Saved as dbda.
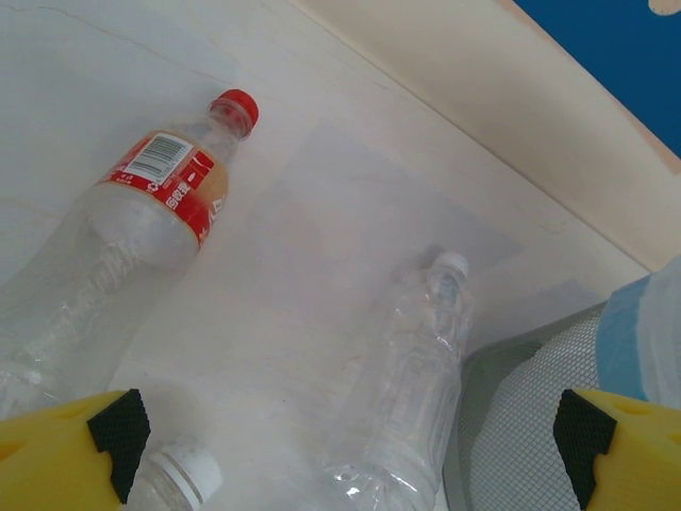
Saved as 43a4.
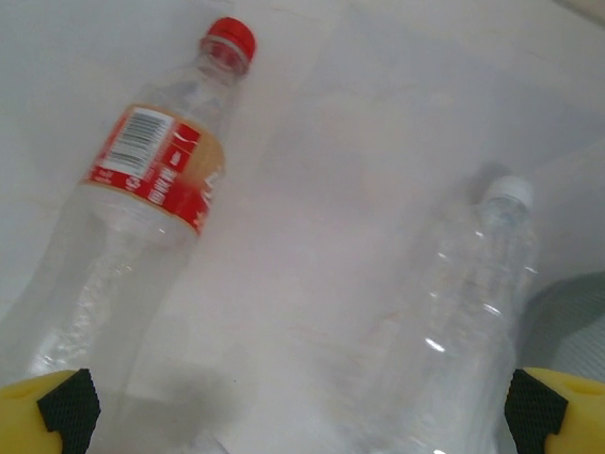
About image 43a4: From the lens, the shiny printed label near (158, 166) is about 18.3 cm away.
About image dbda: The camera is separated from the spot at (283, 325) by 27.4 cm.
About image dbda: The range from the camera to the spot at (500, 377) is 29.6 cm.
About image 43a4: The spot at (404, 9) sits 33.6 cm from the camera.
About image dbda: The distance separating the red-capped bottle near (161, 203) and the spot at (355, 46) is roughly 36.2 cm.
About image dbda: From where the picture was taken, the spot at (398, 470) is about 20.5 cm away.
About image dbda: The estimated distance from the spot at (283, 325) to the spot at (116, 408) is 19.1 cm.
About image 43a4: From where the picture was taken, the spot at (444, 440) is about 19.0 cm away.
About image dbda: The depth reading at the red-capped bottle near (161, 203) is 19.9 cm.
